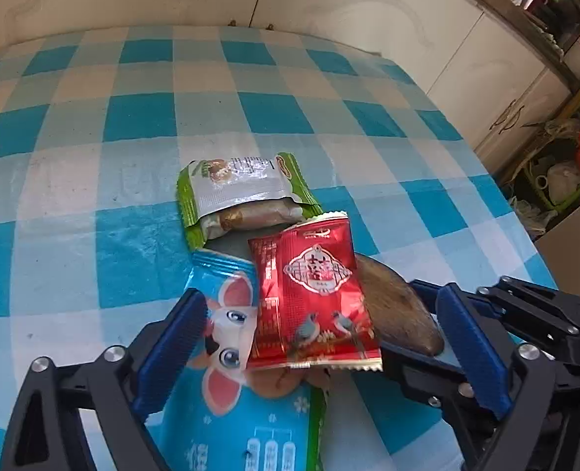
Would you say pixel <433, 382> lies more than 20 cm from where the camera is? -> nope
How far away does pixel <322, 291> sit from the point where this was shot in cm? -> Close to 12.1 cm.
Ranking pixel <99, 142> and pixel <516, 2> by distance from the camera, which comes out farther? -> Pixel <516, 2> is deeper.
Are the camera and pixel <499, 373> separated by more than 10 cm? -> nope
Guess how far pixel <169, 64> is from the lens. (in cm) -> Estimated at 23.7 cm.
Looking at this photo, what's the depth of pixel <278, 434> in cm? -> Around 10.6 cm.
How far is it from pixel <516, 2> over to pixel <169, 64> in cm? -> My estimate is 96.8 cm.
